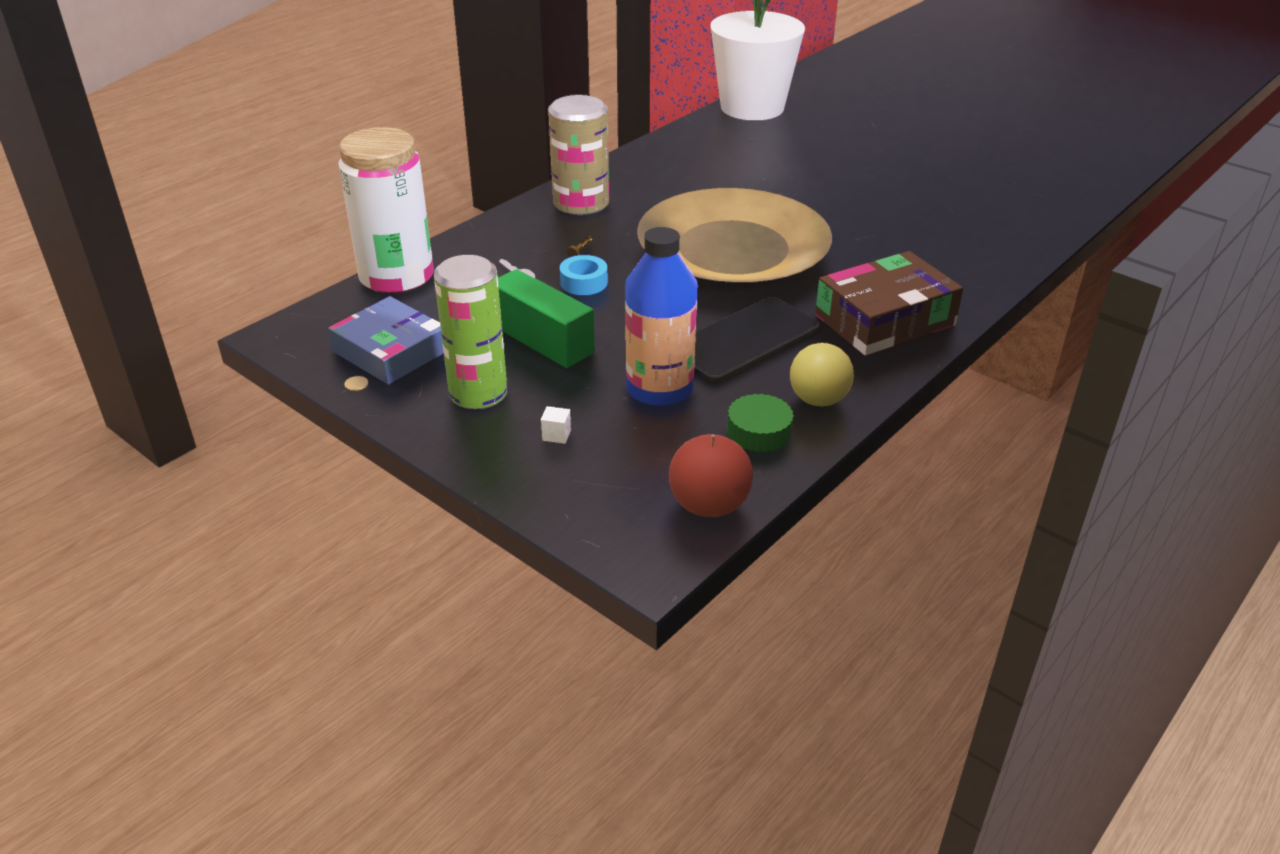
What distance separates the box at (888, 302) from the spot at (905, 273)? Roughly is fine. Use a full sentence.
The direct distance between the box at (888, 302) and the spot at (905, 273) works out to 6 centimeters.

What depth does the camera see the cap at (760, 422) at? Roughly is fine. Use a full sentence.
Looking through the camera, the cap at (760, 422) is about 97 centimeters away.

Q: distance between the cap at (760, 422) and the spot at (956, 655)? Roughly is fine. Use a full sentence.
The actual distance between the cap at (760, 422) and the spot at (956, 655) is close to 113 centimeters.

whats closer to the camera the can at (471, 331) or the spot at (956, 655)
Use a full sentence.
For the can at (471, 331) versus the spot at (956, 655), closer to the camera is the can at (471, 331).

